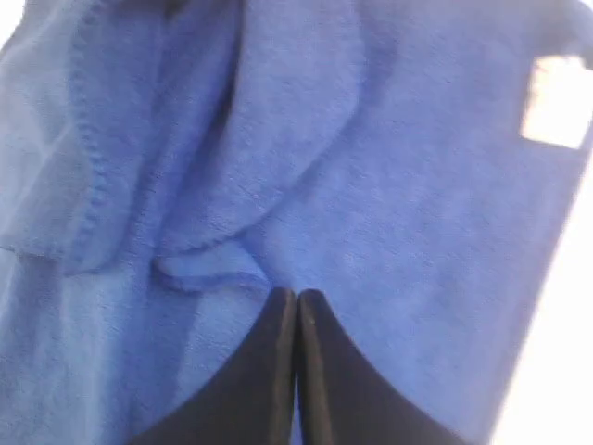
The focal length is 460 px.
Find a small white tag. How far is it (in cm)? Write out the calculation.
Position in the image: (556, 103)
Endpoints: (552, 143), (570, 56)
Span in pixels = √((570 − 552)² + (143 − 56)²) = 89 px
Physical span ≈ 2.8 cm
Distance from the camera = focal length × physical span ÷ span in pixels = 460 × 2.8 ÷ 89 = 14.5 cm
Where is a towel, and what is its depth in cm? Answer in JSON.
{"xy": [417, 241], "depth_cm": 16.2}
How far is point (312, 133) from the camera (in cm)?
16.7
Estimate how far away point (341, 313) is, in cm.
17.0
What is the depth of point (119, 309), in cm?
17.7
